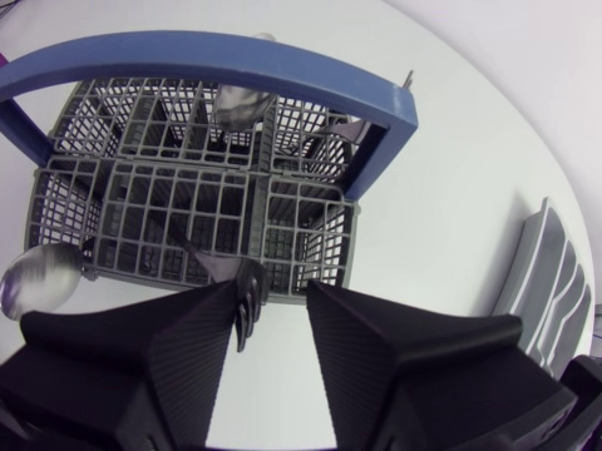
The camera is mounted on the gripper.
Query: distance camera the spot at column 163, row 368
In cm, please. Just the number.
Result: 4.0
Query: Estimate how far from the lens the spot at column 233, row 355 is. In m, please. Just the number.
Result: 0.251
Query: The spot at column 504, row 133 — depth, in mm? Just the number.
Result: 408
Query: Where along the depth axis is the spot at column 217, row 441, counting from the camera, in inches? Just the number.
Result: 8.9
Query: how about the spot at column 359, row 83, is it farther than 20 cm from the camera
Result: No
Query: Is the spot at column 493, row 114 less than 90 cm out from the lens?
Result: Yes
